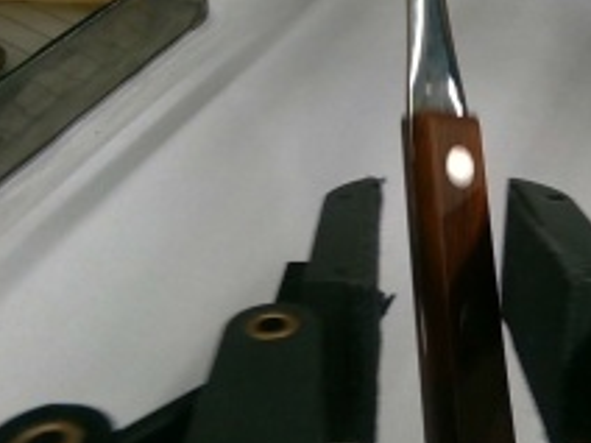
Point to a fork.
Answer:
[433, 68]

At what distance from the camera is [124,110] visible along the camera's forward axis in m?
0.22

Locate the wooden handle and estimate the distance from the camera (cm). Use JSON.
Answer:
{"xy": [458, 277], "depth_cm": 8.8}

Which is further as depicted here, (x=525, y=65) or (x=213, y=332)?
(x=525, y=65)

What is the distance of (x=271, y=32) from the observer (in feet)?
0.78

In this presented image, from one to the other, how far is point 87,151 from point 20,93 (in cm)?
2.7

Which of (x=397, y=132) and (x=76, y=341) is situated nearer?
(x=76, y=341)

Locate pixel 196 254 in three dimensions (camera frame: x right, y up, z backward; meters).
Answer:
(-0.028, -0.009, -0.183)

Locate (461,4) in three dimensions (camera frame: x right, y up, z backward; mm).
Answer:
(71, 94, -249)

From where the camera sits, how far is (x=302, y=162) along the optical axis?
20.1cm

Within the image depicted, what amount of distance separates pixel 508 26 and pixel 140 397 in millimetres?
195

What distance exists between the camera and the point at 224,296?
17.5cm

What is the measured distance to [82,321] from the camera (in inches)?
6.82

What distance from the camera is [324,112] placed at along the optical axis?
0.701 ft

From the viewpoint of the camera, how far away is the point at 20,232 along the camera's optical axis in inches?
7.47

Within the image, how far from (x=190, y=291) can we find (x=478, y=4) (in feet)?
0.56

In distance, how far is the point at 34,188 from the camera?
0.653 ft

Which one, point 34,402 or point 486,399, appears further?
point 34,402

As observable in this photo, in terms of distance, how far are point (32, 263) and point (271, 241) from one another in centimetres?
6.7
